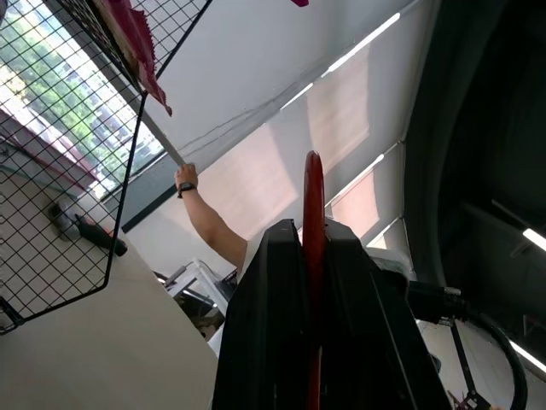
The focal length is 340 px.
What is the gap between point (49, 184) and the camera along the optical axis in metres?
0.514

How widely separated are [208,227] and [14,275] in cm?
65.0

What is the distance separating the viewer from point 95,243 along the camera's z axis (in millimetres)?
520

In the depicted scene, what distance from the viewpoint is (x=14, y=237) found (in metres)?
0.349

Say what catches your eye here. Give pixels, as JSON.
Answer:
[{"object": "opener", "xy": [314, 214]}]

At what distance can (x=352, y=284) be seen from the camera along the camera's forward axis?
6.6cm

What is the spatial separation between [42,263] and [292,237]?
0.377 meters

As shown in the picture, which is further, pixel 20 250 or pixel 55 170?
pixel 55 170

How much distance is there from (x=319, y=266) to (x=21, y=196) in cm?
49.9

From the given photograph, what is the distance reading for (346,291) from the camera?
2.54 inches

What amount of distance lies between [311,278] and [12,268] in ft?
1.121

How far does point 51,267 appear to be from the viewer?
0.364m

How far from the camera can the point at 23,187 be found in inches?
18.13

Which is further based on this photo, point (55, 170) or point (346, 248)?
point (55, 170)

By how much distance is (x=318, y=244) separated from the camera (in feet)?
0.247

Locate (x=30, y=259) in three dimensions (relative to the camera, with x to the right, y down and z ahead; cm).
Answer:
(-24.8, 5.7, 34.1)

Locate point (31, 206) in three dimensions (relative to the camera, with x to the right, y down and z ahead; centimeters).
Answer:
(-31.6, 0.3, 43.7)
